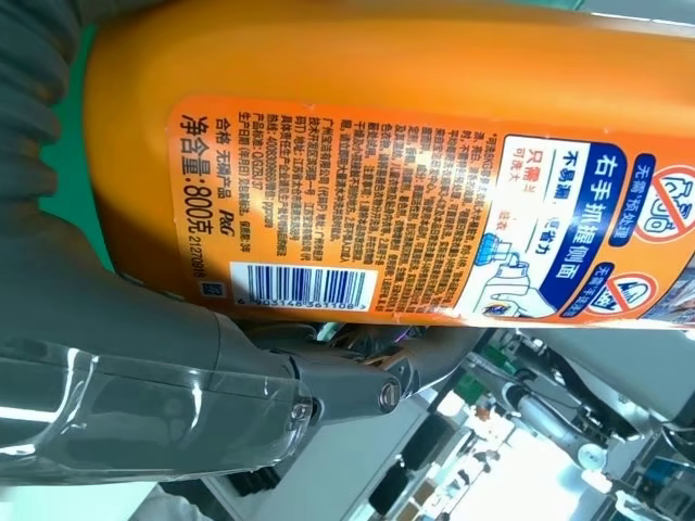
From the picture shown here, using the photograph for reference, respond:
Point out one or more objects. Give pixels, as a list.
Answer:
- label (442, 221)

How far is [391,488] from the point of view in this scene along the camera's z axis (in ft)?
6.781

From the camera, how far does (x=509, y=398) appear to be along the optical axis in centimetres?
151.8

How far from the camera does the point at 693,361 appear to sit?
3.851 feet

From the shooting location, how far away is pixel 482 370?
159.7 cm

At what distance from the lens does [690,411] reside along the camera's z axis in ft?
3.760
